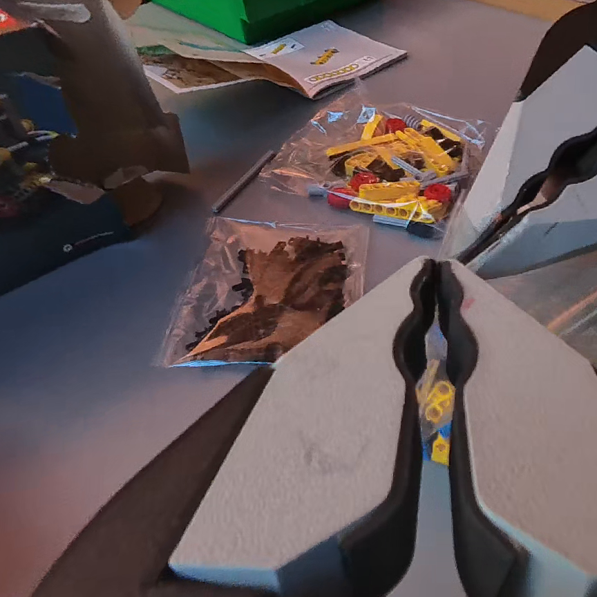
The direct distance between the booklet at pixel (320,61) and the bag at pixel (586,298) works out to three hundred fifty-two millimetres.
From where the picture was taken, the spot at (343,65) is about five hundred millimetres away.
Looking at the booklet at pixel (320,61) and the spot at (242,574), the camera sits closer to the spot at (242,574).
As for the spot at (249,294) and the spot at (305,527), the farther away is the spot at (249,294).
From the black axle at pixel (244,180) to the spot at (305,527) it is three hundred forty-one millimetres.
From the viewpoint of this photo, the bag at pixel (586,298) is two hundred forty-eight millimetres away.
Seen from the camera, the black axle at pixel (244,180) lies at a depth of three hundred ninety-three millimetres.
